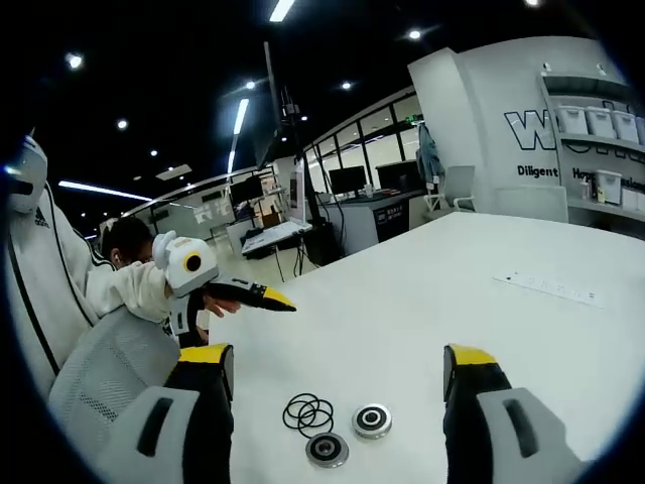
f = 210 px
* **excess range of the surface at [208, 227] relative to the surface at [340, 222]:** 2.08 m
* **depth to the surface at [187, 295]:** 0.23 m
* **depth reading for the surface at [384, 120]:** 3.43 m
